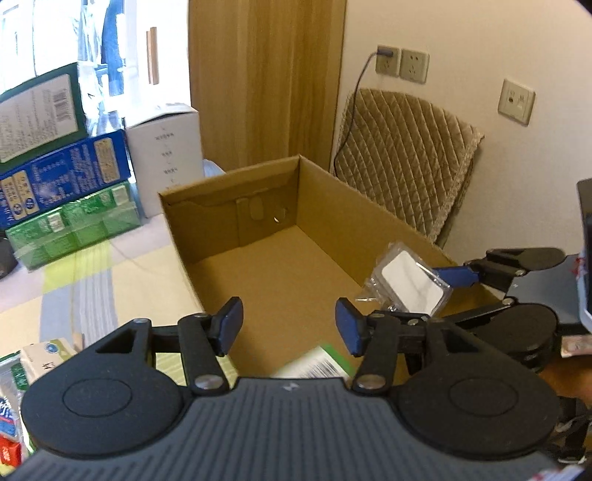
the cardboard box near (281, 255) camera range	41.9 centimetres
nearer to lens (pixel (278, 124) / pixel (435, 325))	pixel (435, 325)
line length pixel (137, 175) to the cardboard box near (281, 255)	28.6 centimetres
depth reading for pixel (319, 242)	43.7 centimetres
